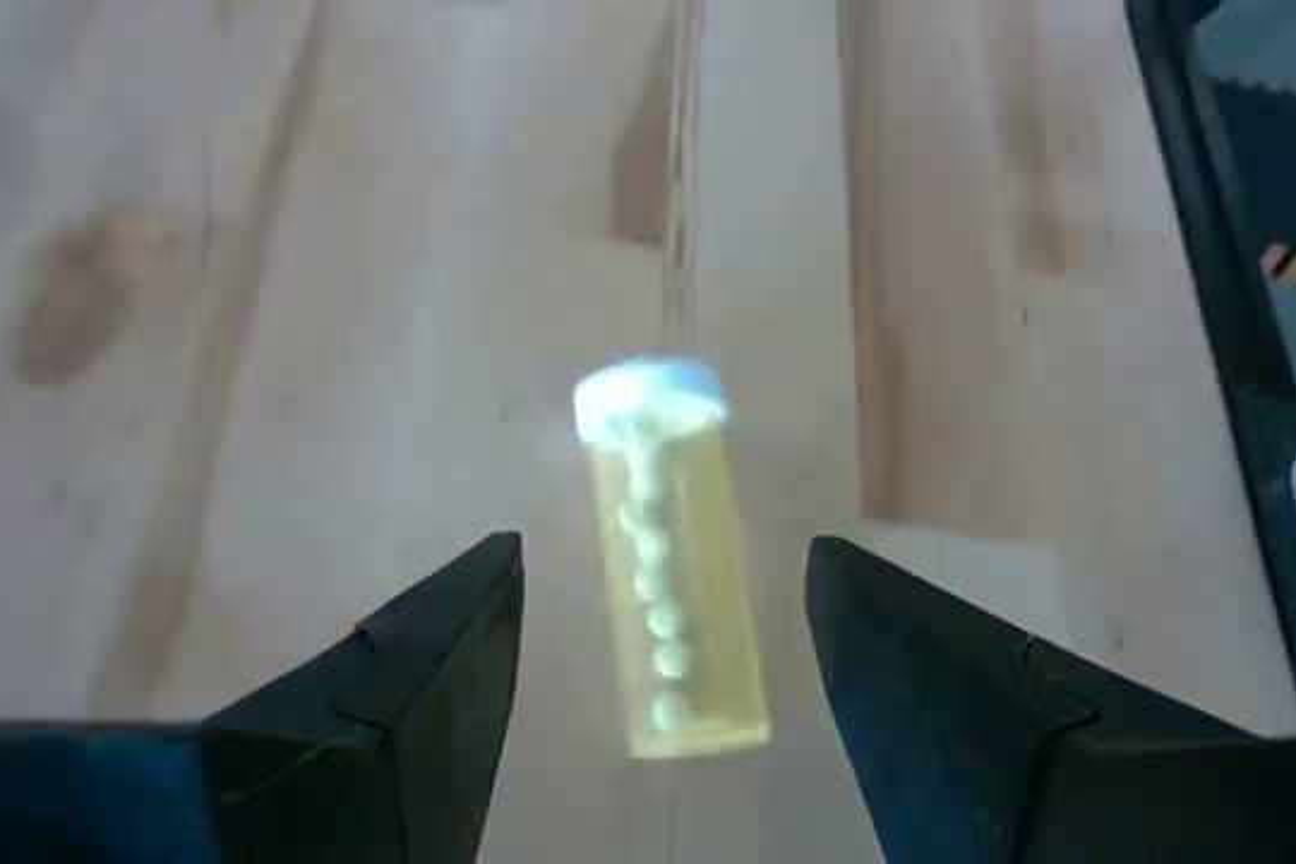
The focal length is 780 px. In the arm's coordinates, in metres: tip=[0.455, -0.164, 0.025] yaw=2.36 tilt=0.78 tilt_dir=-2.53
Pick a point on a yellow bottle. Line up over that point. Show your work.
Yellow bottle: pixel (675, 572)
Where the gripper would land: (633, 621)
Gap right in the image ≈ 0.007 m
Gap up in the image ≈ 0.008 m
Image right, in the arm's axes = (cos(yaw), sin(yaw)) = (cos(2.36), sin(2.36)) = (-0.710, 0.704)
Image up, in the arm's axes = (-sin(yaw), cos(yaw)) = (-0.704, -0.710)
Move = gap right × image right + gap up × image up = 0.007 × (-0.710, 0.704) + 0.008 × (-0.704, -0.710) = (-0.011, -0.001) m
Target = tip + move = (0.455, -0.164) + (-0.011, -0.001) = (0.444, -0.165) m
Distance to move = √((-0.011)² + (-0.001)²) = 0.011 m
Lined up before the move (within 0.02 m)? 0.011 < 0.02, so yes
